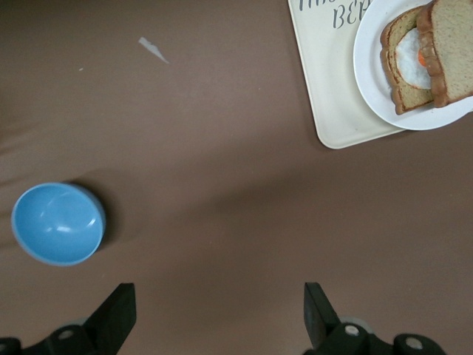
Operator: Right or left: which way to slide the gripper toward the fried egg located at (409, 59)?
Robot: Hmm, right.
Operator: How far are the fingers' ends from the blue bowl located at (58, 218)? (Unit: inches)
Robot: It measures 16.7 inches.
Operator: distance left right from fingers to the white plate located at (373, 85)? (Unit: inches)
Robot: For the white plate located at (373, 85): 8.8 inches right.
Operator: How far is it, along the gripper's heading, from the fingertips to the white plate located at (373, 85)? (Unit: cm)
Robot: Looks like 30.5 centimetres.
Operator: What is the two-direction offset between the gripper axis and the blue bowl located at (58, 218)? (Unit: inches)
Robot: To center the blue bowl located at (58, 218) on the tool axis, the gripper moves 11.5 inches left and 1.1 inches down.
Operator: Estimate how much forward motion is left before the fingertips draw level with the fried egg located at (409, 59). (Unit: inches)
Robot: About 10.9 inches, forward only.
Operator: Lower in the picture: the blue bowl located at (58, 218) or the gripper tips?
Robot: In the picture, the gripper tips appear lower than the blue bowl located at (58, 218).
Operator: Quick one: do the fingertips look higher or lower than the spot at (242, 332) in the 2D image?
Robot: In the 2D image, the fingertips appear higher than the spot at (242, 332).
